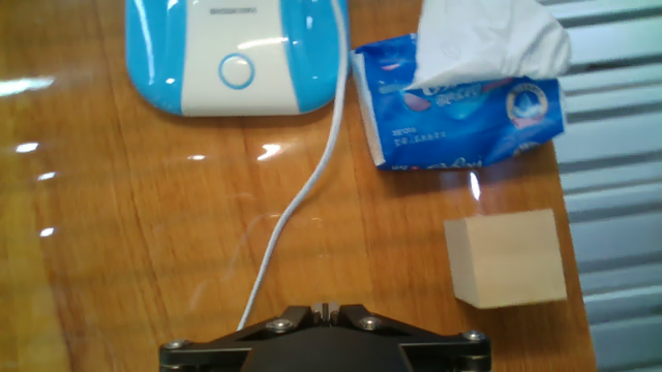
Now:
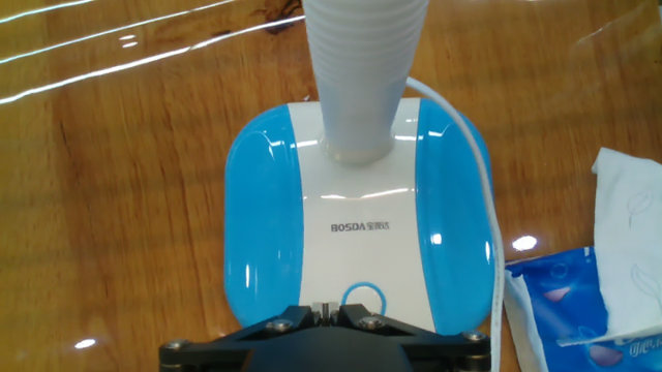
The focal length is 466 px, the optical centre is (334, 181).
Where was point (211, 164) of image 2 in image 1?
out of view
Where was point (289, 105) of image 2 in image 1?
out of view
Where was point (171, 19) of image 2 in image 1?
out of view
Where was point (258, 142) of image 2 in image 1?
out of view
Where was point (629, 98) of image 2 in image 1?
out of view
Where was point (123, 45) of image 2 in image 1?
out of view
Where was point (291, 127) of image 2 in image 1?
out of view
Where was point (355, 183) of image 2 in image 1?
out of view
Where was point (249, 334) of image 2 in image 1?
on the gripper
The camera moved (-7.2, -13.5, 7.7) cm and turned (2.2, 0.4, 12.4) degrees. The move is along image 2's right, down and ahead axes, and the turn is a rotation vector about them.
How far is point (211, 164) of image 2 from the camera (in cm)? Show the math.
Match in image 1: out of view, so can't triangulate
Depth by eye: about 31.7 cm
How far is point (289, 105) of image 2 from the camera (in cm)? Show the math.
Match in image 1: out of view, so can't triangulate
Depth by eye: about 29.6 cm
